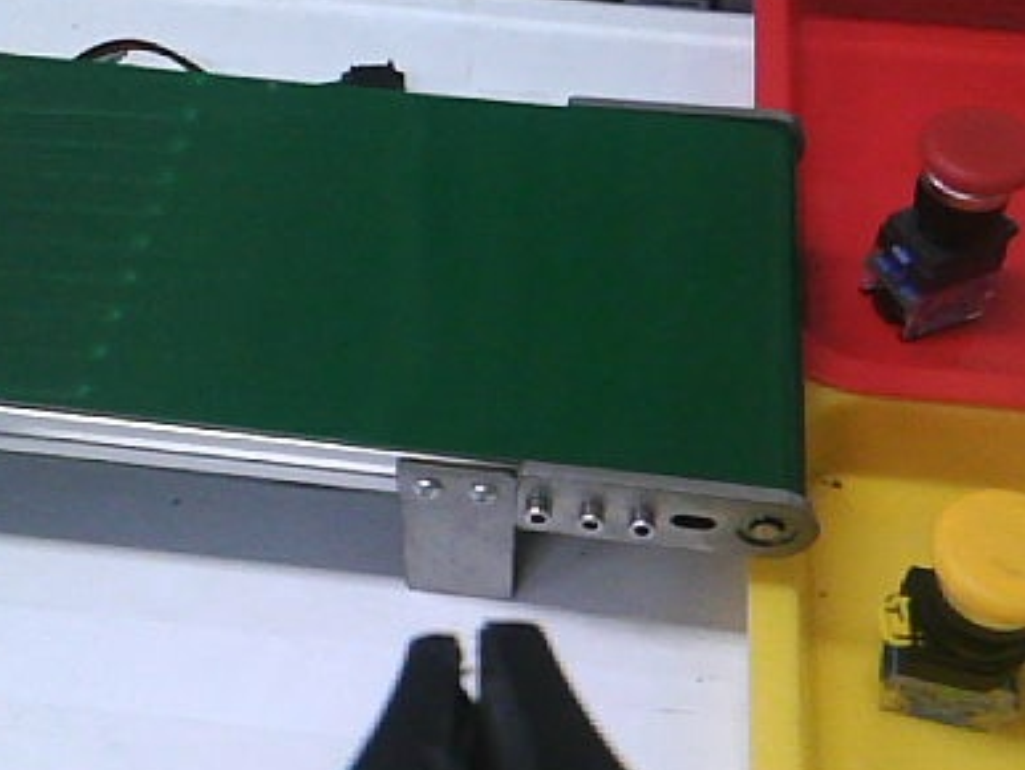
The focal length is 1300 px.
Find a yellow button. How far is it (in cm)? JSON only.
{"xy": [1010, 558], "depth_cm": 32.6}
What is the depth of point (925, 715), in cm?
37.6
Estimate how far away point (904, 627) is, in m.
0.357
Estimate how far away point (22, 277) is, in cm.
39.3
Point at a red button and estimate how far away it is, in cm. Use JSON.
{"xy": [981, 152], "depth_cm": 41.4}
